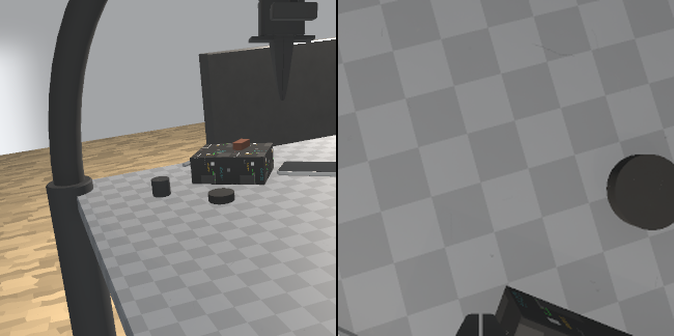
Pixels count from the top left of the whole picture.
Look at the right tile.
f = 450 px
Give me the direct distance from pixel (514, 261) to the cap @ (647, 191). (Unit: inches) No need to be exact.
~3 inches
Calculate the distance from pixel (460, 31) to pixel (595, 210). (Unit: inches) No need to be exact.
Close to 5 inches.
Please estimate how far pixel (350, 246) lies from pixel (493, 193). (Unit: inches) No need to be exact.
approx 3 inches
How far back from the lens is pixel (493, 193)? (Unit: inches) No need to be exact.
It's 11 inches away.
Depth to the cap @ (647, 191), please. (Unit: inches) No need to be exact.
About 11 inches from the camera.
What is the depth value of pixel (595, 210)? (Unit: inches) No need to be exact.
The depth is 11 inches.
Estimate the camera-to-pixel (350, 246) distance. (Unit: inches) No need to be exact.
The camera is 10 inches from pixel (350, 246).
